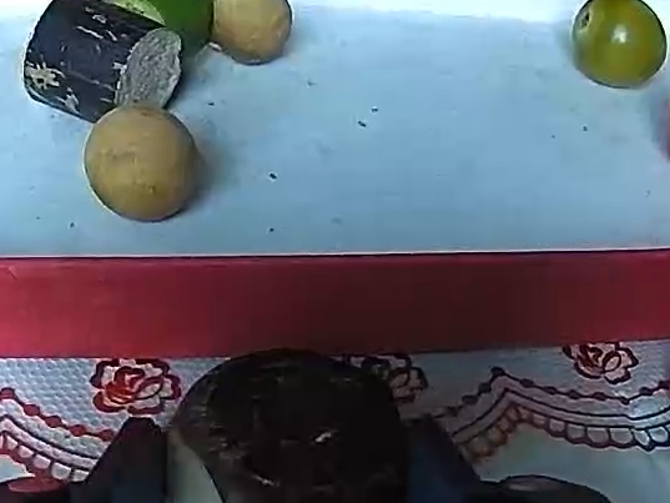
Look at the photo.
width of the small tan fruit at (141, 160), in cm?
2.7 centimetres
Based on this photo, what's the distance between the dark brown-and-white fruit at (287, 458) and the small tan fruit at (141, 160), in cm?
9.8 centimetres
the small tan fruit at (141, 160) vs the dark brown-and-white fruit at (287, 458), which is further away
The small tan fruit
